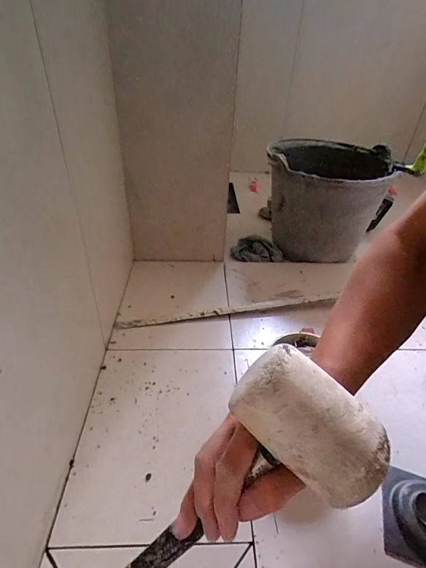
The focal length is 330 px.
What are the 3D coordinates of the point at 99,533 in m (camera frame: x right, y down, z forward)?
(-0.128, 0.283, 0.371)

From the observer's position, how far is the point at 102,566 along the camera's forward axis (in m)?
0.348

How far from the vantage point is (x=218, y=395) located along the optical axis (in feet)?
1.693

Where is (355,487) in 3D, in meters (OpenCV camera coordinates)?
(0.088, 0.126, 0.203)

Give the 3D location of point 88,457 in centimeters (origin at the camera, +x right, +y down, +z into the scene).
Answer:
(-16.5, 23.1, 43.6)

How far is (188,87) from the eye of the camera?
1.690 feet

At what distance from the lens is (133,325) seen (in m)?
0.636

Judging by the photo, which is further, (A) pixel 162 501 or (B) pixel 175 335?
(B) pixel 175 335

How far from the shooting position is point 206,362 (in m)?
0.572

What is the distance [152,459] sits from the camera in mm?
440

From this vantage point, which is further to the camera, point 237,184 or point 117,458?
point 237,184

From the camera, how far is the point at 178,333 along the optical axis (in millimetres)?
626

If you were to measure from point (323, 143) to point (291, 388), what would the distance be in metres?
0.898

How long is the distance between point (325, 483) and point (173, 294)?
544mm

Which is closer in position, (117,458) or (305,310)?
(117,458)

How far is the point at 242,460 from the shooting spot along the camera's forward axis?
0.820 feet

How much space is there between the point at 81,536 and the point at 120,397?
0.178 meters

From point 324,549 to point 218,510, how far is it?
223 millimetres

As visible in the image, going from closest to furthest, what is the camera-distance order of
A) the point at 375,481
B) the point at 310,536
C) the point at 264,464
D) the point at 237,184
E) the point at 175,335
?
the point at 375,481, the point at 264,464, the point at 310,536, the point at 175,335, the point at 237,184

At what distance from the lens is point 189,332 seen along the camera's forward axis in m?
0.629

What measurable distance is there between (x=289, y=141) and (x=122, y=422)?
80.9cm

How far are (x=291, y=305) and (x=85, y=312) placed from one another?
1.322 feet

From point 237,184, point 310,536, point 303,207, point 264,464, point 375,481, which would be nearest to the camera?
point 375,481
